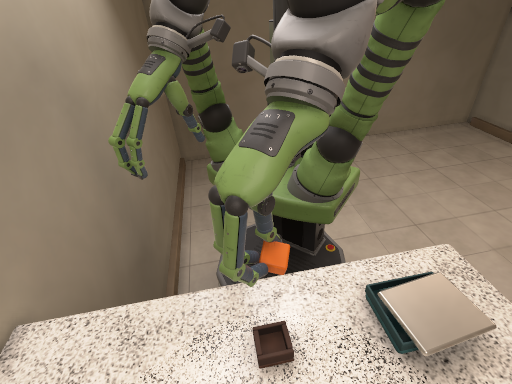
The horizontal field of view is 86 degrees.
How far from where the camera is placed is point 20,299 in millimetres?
487

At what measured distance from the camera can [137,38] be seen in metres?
1.682

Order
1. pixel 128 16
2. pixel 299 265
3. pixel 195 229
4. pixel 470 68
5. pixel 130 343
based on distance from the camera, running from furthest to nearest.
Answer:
pixel 470 68 → pixel 195 229 → pixel 128 16 → pixel 299 265 → pixel 130 343

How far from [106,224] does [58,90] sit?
1.312 feet

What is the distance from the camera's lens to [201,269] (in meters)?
1.652

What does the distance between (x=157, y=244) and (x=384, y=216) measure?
150.2cm

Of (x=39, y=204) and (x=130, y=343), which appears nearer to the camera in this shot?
(x=130, y=343)

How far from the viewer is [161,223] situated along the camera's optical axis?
1.560 metres

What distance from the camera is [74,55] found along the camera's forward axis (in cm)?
83.2

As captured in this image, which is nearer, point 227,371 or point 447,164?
point 227,371

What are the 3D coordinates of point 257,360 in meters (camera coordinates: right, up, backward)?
(0.002, -0.245, -0.399)

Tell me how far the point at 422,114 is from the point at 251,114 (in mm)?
1876

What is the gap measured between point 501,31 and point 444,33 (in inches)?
23.99

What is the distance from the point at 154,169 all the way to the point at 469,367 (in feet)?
5.080

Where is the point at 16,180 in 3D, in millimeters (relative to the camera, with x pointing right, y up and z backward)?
(-454, 22, -521)

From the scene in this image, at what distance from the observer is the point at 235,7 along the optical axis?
2.136 metres

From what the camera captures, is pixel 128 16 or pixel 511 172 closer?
pixel 128 16

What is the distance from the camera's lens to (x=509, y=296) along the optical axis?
4.544ft

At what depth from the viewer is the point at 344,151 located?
28.76 inches

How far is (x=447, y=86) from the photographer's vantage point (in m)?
2.839

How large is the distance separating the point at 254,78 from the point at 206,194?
3.681 ft

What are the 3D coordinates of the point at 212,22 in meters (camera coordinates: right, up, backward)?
(-0.342, 1.334, -2.165)

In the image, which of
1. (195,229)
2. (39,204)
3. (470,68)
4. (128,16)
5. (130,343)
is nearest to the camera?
(130,343)
